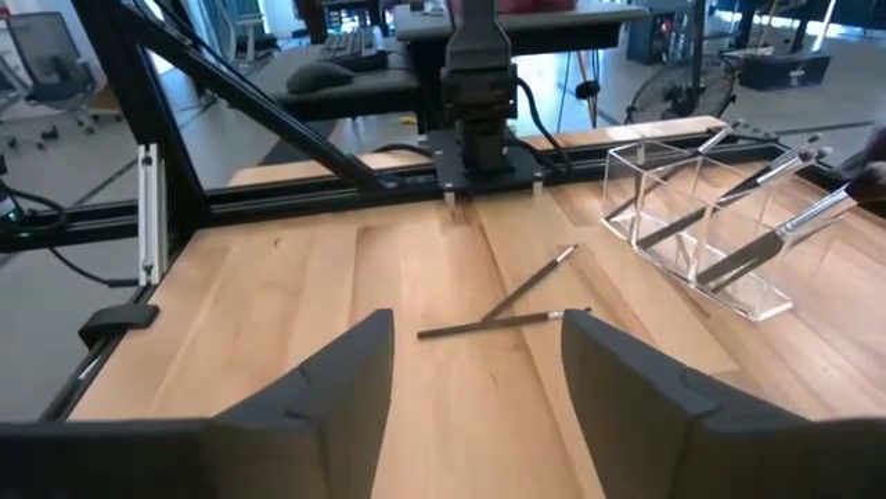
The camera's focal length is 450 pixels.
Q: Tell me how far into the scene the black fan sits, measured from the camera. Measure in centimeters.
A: Looks like 249.2 cm.
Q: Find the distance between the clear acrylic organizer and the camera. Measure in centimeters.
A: 39.5 cm or so.
